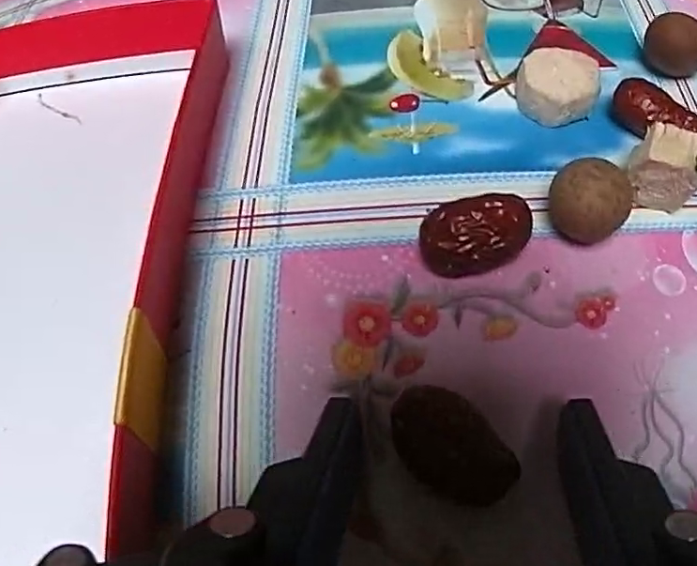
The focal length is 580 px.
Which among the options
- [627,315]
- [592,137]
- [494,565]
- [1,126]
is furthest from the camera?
[1,126]

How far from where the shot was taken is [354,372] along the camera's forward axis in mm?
131

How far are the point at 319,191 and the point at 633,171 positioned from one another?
0.084 metres

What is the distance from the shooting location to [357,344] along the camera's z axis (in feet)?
0.440

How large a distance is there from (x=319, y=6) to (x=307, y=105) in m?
0.054

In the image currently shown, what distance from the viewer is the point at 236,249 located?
15.1 cm

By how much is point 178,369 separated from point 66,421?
3.3cm

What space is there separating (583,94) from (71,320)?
155 mm

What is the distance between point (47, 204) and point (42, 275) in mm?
26

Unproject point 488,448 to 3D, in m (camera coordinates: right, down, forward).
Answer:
(0.026, 0.032, 0.107)

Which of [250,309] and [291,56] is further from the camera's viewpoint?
[291,56]

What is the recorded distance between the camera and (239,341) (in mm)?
138

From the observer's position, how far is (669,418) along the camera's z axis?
0.115 metres

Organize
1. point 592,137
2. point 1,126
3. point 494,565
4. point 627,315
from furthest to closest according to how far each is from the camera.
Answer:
point 1,126, point 592,137, point 627,315, point 494,565

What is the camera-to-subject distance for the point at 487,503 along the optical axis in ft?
0.355

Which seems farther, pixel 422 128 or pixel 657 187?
pixel 422 128

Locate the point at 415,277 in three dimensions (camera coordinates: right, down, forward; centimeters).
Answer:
(1.6, -0.1, 14.1)

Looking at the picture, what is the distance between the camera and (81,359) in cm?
13.5

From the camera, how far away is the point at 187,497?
12.1cm

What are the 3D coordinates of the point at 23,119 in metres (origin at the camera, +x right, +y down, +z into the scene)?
(-0.122, -0.058, 0.183)

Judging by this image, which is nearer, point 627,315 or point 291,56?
point 627,315

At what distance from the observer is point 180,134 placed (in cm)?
14.0

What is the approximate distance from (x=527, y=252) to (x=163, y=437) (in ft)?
0.329
